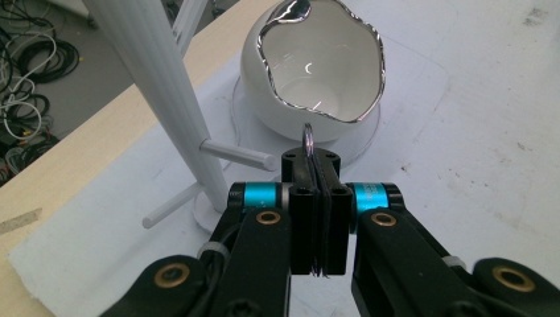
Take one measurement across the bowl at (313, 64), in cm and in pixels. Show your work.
Physical size ≈ 13.5 cm
Opposite edges: (241, 71), (383, 71)
Size in the image = 383 - 241 = 142 px
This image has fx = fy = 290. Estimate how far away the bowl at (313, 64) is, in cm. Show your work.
Distance from the camera = focal length * physical size / size in the image = 290 * 13.5 / 142 = 27.6 cm
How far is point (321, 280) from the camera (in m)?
0.256
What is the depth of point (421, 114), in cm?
33.8
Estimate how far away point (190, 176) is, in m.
0.293
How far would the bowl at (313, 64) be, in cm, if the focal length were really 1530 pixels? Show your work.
Distance from the camera = focal length * physical size / size in the image = 1530 * 13.5 / 142 = 145.5 cm
